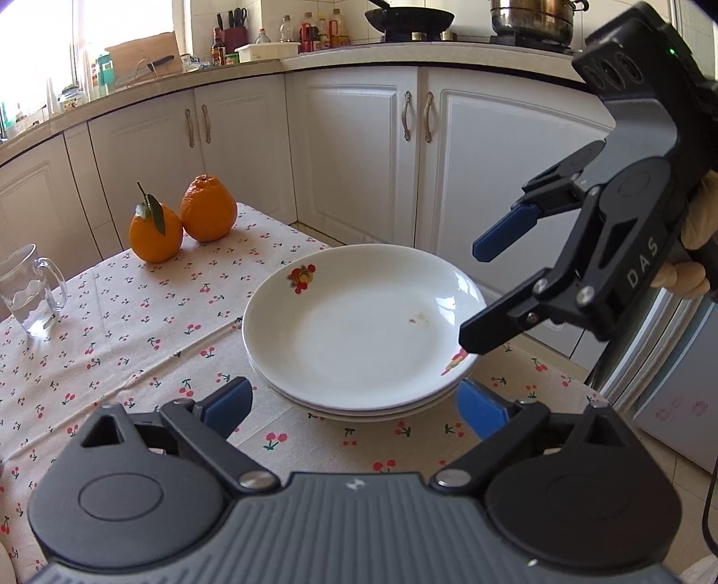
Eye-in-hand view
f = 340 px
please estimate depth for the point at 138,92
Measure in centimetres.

70.9 cm

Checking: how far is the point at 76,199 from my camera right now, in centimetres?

74.6 cm

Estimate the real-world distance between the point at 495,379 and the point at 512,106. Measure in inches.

26.1 in

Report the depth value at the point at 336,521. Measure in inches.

1.8 in

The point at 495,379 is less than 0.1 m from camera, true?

no

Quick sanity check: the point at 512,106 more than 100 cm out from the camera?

no

